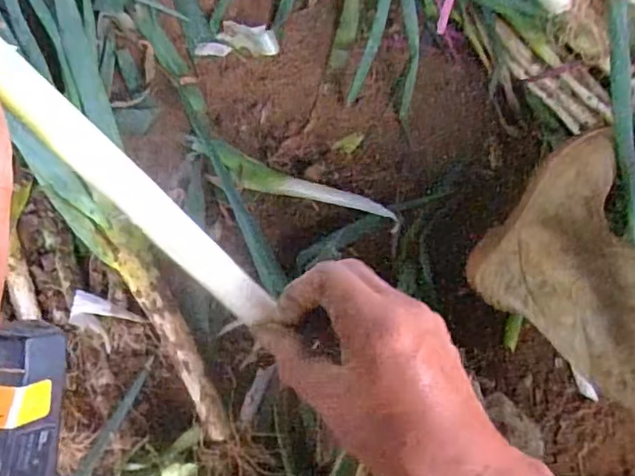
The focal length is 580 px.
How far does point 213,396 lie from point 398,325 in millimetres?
448

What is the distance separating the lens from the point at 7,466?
0.608 ft

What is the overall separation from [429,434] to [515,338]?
50.2cm

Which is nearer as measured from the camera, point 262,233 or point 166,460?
point 166,460

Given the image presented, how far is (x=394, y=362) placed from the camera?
10.78 inches

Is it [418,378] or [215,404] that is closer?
[418,378]

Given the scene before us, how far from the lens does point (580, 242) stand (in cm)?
66.4

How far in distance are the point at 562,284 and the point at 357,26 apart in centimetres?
51.9

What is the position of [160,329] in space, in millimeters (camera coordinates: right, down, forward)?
(-186, 108, 682)

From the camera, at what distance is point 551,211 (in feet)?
2.290

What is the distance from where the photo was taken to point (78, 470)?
619 mm

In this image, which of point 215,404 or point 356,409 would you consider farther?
point 215,404

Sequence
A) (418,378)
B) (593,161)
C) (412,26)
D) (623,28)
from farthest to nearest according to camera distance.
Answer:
1. (412,26)
2. (593,161)
3. (623,28)
4. (418,378)

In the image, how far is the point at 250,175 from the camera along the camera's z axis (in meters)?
0.810

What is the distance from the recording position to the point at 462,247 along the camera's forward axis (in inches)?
29.99

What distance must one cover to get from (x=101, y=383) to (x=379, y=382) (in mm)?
493

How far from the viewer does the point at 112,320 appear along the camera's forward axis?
2.288 feet

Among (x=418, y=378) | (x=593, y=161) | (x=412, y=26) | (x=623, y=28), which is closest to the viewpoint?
(x=418, y=378)

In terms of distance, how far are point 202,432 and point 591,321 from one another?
1.402 feet

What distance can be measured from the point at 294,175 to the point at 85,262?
304 mm

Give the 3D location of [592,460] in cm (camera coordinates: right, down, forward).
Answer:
(32.2, 26.2, 71.1)

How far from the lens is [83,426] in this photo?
2.090ft

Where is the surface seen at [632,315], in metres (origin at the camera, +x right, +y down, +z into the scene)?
(0.298, 0.074, 0.578)
